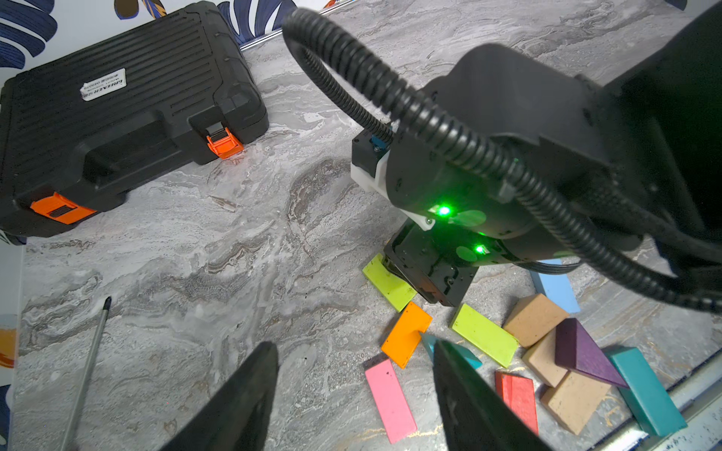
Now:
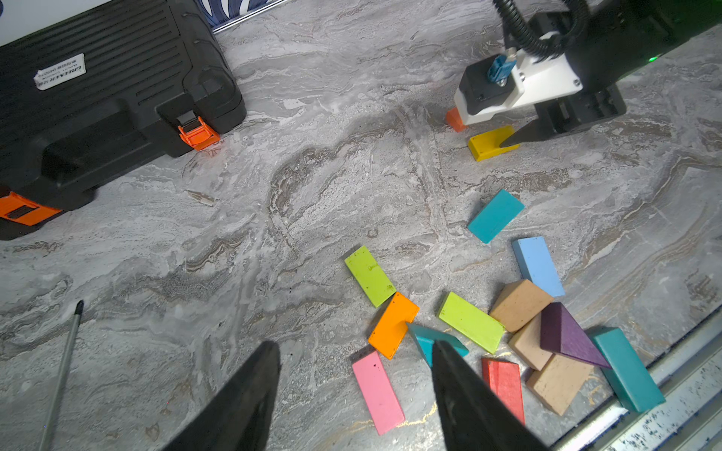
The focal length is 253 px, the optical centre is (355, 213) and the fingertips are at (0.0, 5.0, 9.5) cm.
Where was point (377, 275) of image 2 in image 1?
[394, 284]
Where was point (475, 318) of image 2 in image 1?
[488, 331]
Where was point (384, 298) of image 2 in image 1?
[402, 306]
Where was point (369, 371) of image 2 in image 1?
[382, 378]
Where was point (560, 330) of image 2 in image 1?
[575, 346]
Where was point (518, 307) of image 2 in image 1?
[532, 322]
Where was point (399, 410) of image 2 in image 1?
[411, 420]
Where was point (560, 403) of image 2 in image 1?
[576, 421]
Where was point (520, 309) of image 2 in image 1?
[534, 324]
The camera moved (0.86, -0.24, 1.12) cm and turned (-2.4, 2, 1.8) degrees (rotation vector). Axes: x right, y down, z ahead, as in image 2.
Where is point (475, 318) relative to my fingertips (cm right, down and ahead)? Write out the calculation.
Match in image 1: (488, 331)
Lens distortion: small
Without the rotation = (488, 331) rotated by (2.4, -2, -1.8) degrees = (478, 313)
Disparity in y = 313 − 318 = -5 px, too small to triangulate
Depth ≈ 26.2 cm
Right of the camera ≈ 12.4 cm
Down from the camera ≈ 10.2 cm
From the fingertips = (right, down, depth) − fingertips = (12.4, 10.2, 26.2) − (0.0, 5.0, 9.5) = (12.4, 5.2, 16.7) cm
Between the fingers? no
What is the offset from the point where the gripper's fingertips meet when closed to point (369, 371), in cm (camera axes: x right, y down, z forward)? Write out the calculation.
Match in image 1: (382, 378)
Lens distortion: small
Without the rotation = (382, 378) rotated by (2.4, -2, -1.8) degrees = (377, 362)
Disparity in y = 362 − 371 = -9 px, too small to triangulate
Depth ≈ 25.2 cm
Right of the camera ≈ 1.4 cm
Down from the camera ≈ 14.8 cm
From the fingertips = (right, down, depth) − fingertips = (1.4, 14.8, 25.2) − (0.0, 5.0, 9.5) = (1.4, 9.8, 15.7) cm
Between the fingers? no
